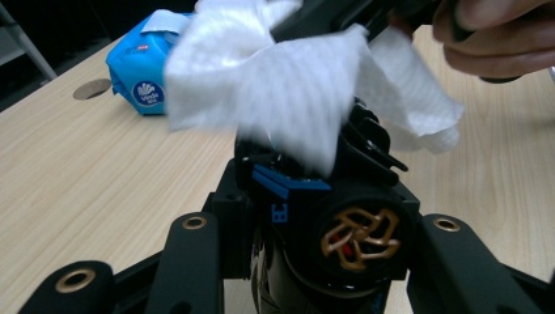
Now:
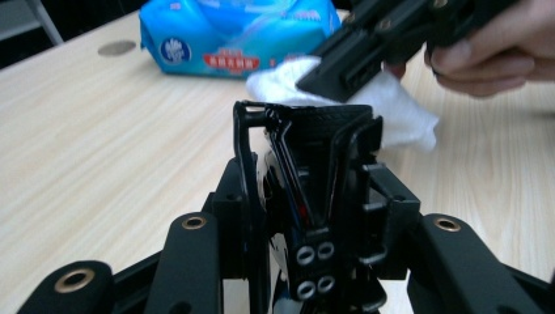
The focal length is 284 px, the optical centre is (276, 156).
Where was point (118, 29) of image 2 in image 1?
[94, 66]
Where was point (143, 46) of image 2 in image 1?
[115, 91]
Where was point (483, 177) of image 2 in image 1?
[486, 210]
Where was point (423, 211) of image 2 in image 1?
hidden
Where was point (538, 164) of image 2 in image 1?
[545, 188]
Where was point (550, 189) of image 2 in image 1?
out of view
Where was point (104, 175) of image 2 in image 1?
[81, 247]
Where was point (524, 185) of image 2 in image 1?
[531, 216]
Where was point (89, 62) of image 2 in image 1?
[65, 108]
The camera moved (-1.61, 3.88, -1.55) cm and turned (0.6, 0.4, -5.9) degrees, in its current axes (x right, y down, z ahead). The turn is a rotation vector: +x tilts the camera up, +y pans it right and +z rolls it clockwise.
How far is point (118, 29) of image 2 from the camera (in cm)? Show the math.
In image 1: (94, 66)
Lens distortion: small
Without the rotation = (94, 66) rotated by (-0.6, -0.4, 5.9) degrees = (102, 51)
Parallax in y = 51 − 29 = 22 px
Pixels from centre = 51 − 156 = -105 px
Depth = (focal length × move down − pixels from centre × move ahead) ÷ parallax = (284 × 3.88 − (-105) × (-1.55)) ÷ 22 = (1101.92 − 162.75) ÷ 22 = 939.17 ÷ 22 = 42.7 cm
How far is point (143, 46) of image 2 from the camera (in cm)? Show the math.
In image 1: (115, 91)
Lens distortion: small
Without the rotation = (115, 91) rotated by (-0.6, -0.4, 5.9) degrees = (120, 78)
Parallax in y = 78 − 46 = 32 px
Pixels from centre = 78 − 156 = -78 px
Depth = (focal length × move down − pixels from centre × move ahead) ÷ parallax = (284 × 3.88 − (-78) × (-1.55)) ÷ 32 = (1101.92 − 120.9) ÷ 32 = 981.02 ÷ 32 = 30.7 cm
